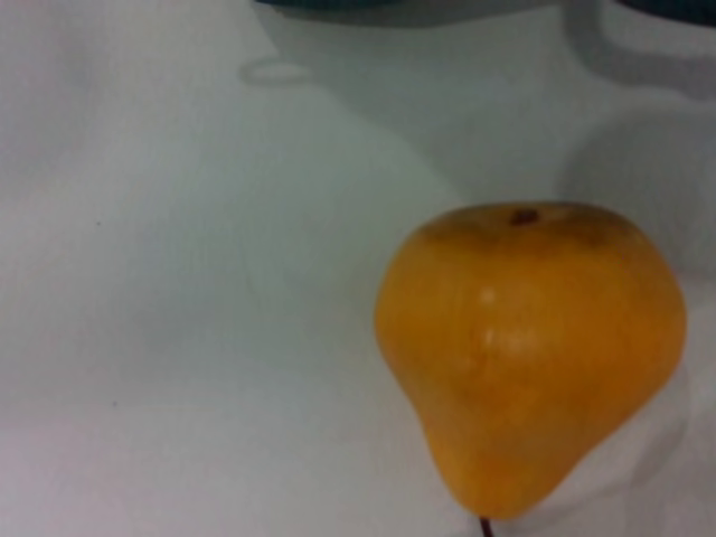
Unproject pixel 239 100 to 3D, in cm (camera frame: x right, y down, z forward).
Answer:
(-4.2, -5.7, 22.8)

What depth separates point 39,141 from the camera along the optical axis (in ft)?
0.756

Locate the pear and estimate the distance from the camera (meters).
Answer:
[526, 348], 0.152 meters

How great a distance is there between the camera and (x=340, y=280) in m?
0.223

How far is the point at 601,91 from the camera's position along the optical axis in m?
0.221

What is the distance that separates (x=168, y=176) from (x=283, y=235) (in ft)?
0.144

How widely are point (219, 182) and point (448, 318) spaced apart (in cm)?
10.3

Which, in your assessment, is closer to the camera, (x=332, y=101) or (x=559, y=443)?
(x=559, y=443)

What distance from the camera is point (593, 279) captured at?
15.4 cm

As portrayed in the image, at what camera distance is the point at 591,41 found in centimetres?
22.2

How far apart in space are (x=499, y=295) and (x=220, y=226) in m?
0.108

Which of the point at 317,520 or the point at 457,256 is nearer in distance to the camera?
the point at 457,256

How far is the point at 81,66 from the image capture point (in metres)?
0.231

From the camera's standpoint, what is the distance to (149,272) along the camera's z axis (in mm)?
226

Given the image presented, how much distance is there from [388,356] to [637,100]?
0.119 metres

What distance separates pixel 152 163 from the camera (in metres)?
0.229

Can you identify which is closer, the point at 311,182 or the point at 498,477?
the point at 498,477

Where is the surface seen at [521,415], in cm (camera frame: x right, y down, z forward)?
(3.6, 3.4, 15.8)
